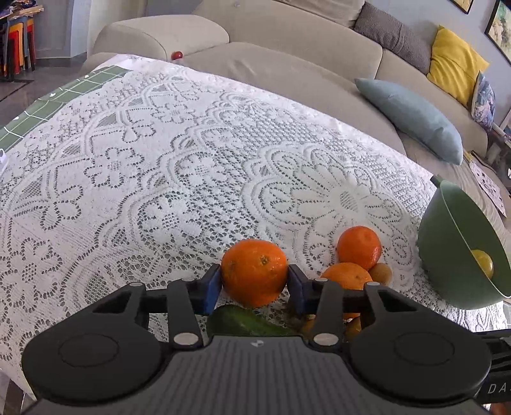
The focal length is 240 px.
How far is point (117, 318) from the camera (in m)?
0.063
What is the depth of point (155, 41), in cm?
51.3
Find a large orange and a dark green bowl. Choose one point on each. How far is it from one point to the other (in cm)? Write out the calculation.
Large orange: pixel (254, 267), depth ~ 13.3 cm
Dark green bowl: pixel (455, 226), depth ~ 18.7 cm
Gap in the image plane ~ 21.2 cm
Depth gap = 18.7 - 13.3 = 5.4 cm
Total distance = sqrt(gap in the image plane**2 + depth gap**2) = sqrt(21.2**2 + 5.4**2) = 21.9 cm
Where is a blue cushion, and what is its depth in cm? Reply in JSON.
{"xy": [408, 111], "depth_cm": 60.1}
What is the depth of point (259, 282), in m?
0.132
